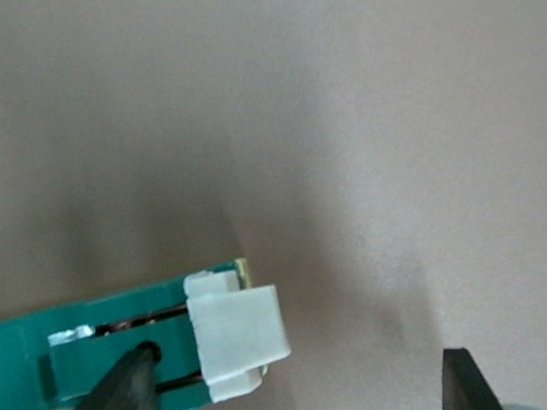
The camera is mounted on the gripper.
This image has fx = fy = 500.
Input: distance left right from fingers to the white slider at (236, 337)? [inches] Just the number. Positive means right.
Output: -0.7
